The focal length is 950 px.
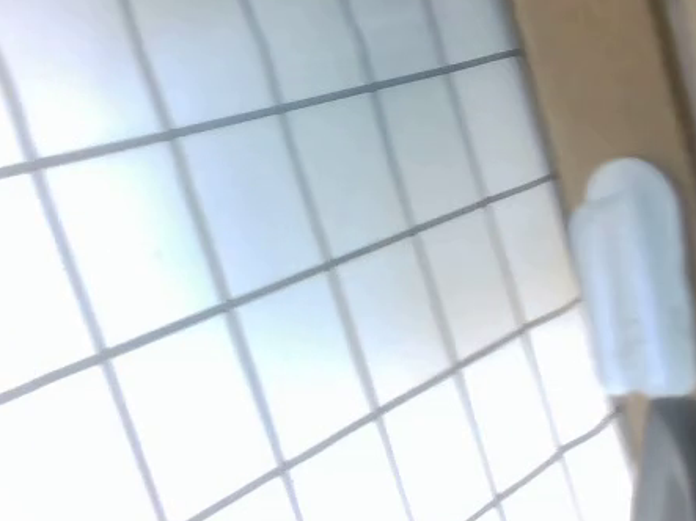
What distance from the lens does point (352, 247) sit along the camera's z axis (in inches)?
11.99

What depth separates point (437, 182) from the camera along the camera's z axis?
0.336 metres

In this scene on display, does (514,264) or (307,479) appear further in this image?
(514,264)

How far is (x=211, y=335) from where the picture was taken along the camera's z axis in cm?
26.6

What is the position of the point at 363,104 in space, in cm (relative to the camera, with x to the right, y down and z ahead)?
(0.5, -5.2, 31.8)

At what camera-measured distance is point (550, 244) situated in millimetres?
375

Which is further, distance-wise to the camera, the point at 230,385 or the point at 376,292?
the point at 376,292

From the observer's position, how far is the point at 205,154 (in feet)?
0.893

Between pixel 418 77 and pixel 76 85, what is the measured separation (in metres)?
0.132

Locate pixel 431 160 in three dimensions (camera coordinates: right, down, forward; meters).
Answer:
(0.029, -0.035, 0.335)

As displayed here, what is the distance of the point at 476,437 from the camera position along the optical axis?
330 millimetres

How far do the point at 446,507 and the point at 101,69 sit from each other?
17.7 cm

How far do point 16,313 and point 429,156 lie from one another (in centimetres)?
15.9

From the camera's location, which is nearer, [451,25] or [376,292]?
[376,292]

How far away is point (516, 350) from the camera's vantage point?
0.351m

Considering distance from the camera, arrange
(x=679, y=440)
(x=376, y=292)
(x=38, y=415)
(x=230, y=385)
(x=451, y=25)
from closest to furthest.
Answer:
(x=679, y=440)
(x=38, y=415)
(x=230, y=385)
(x=376, y=292)
(x=451, y=25)

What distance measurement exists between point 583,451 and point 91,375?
0.207 metres

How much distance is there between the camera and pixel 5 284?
0.751ft

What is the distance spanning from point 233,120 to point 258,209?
0.027 m

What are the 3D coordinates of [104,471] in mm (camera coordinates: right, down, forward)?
(-61, 54, 239)

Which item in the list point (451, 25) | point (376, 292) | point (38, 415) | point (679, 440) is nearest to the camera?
point (679, 440)

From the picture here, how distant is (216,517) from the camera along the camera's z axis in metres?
0.260

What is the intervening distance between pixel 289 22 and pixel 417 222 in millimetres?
79
